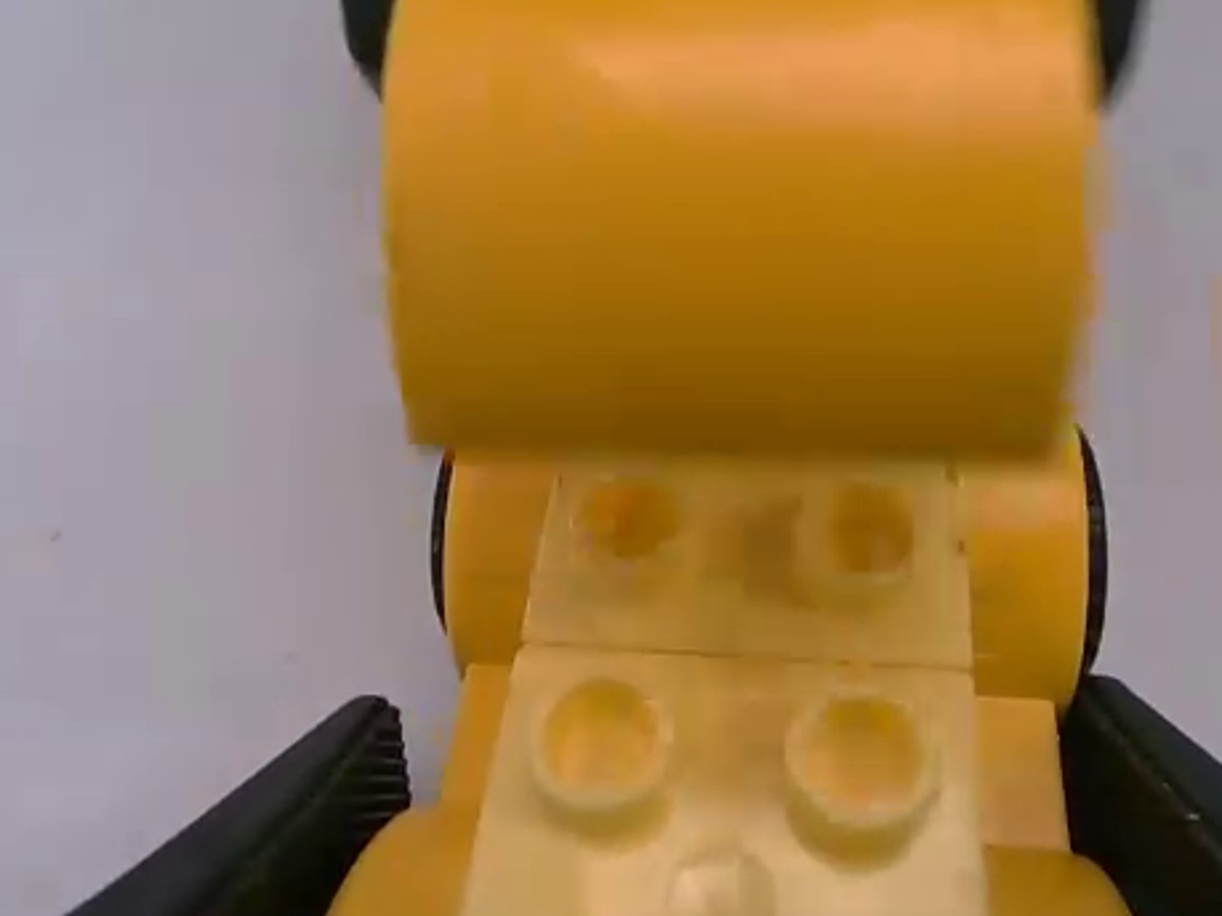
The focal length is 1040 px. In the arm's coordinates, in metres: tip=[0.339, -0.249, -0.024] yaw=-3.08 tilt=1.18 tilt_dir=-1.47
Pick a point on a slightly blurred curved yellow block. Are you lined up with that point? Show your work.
Slightly blurred curved yellow block: pixel (741, 230)
Where the gripper would land if it went straight down: (728, 746)
Error right in the picture ≈ 0.007 m
Error up in the picture ≈ 0.000 m
Picture right, in the arm's axes = (cos(yaw), sin(yaw)) = (cos(-3.08), sin(-3.08)) = (-0.998, -0.062)
Picture up, in the arm's axes = (-sin(yaw), cos(yaw)) = (0.062, -0.998)
Move = error right × picture right + error up × picture up = 0.007 × (-0.998, -0.062) + 0.000 × (0.062, -0.998) = (-0.007, 0.000) m
New position = tip + move = (0.339, -0.249) + (-0.007, 0.000) = (0.332, -0.249) m
Length of the move = √((-0.007)² + 0.000²) = 0.007 m
Lined up (within 0.02 m)? 0.007 < 0.02, so yes
